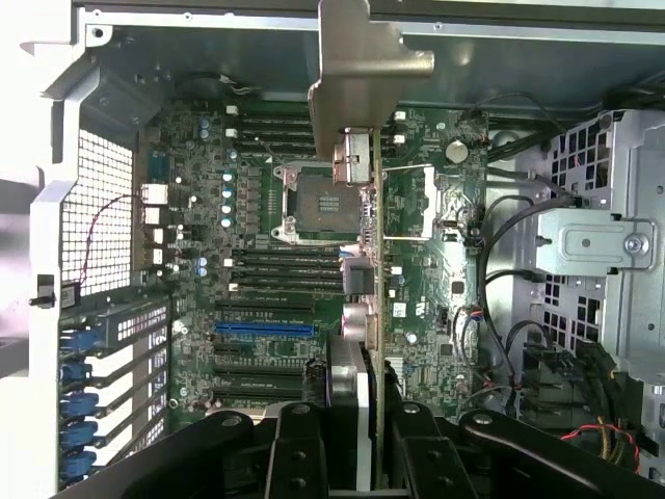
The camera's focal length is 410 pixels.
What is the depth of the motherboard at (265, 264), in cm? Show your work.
Real size ≈ 29.0 cm
Edges: (152, 266), (473, 261)
Size in pixels = √((473 − 152)² + (266 − 261)²) = 321 px
Distance = focal length × real size ÷ size in pixels = 410 × 29.0 ÷ 321 = 37.0 cm
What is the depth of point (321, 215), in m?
0.371
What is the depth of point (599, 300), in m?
0.302
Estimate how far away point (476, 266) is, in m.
0.373
